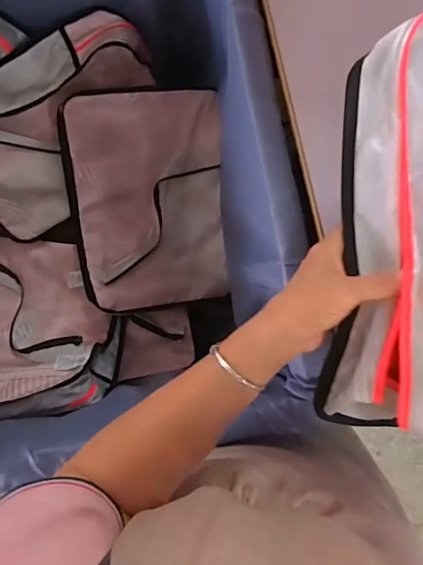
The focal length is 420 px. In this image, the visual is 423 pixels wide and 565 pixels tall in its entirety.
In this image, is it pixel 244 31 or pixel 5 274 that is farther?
pixel 5 274

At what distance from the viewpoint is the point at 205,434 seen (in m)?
0.339

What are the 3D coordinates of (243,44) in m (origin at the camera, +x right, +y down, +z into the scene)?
(0.041, -0.302, 0.535)

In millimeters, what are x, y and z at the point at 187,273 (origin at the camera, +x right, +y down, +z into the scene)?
(-57, -21, 1013)

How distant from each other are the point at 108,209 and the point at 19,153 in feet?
0.745

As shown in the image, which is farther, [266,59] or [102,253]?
[102,253]

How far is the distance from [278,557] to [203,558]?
1.64 inches

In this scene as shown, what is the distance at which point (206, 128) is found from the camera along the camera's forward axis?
948mm

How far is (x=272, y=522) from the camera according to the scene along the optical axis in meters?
0.264

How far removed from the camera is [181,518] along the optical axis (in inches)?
10.76

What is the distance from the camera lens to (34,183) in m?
0.949

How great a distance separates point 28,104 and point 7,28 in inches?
5.56

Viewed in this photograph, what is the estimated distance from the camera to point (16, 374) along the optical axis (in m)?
0.845

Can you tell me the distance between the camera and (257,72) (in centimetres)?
54.0

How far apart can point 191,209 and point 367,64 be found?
26.15 inches

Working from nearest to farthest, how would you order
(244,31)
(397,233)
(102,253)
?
(397,233) → (244,31) → (102,253)

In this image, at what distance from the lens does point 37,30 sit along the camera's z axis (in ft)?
2.837

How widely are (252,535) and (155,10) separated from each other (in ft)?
3.050

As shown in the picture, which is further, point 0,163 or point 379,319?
point 0,163

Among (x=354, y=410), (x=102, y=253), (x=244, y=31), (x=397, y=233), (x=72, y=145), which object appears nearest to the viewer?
(x=397, y=233)

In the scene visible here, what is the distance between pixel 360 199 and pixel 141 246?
680mm

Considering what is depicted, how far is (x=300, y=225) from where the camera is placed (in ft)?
1.789

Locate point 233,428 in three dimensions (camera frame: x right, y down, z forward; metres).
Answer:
(0.028, 0.185, 0.532)
